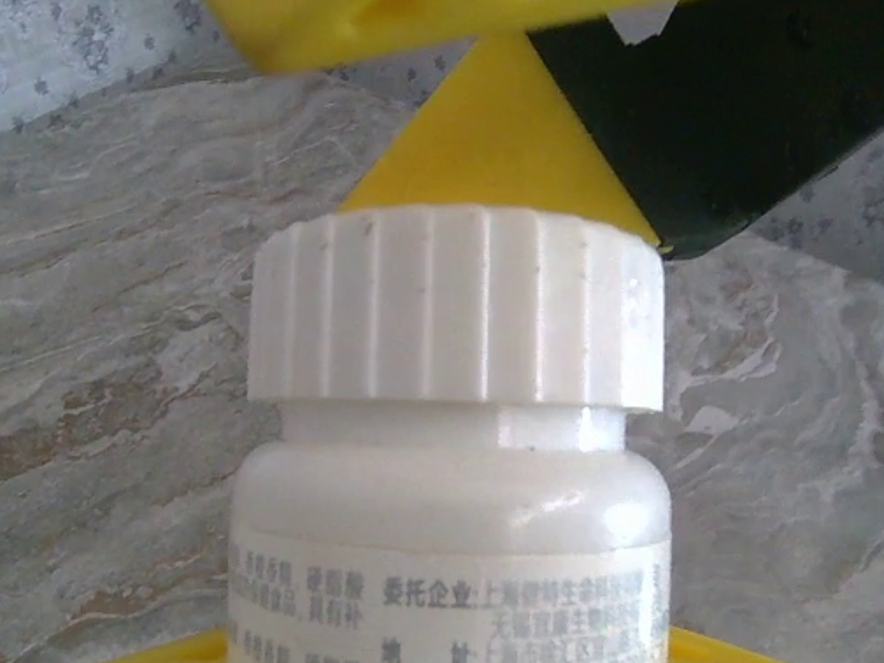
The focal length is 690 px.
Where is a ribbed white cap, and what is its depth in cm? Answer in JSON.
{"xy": [411, 302], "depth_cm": 5.3}
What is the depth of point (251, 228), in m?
0.452
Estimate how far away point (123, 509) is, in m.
0.303
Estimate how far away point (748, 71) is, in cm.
11.8
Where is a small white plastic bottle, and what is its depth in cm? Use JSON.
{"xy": [449, 530], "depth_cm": 5.1}
